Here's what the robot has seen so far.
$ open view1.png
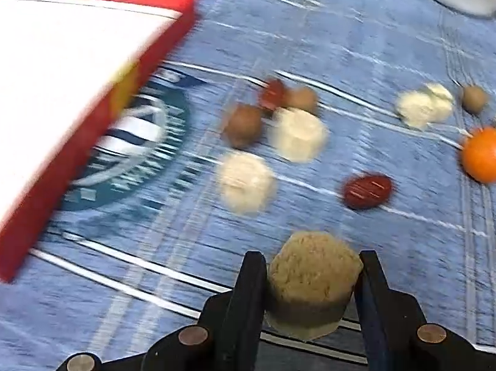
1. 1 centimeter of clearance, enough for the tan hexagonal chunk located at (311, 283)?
No.
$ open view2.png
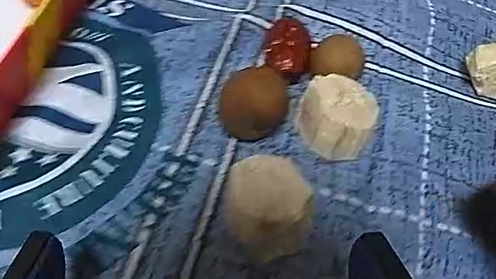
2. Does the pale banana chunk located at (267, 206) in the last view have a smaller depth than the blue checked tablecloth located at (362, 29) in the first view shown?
Yes.
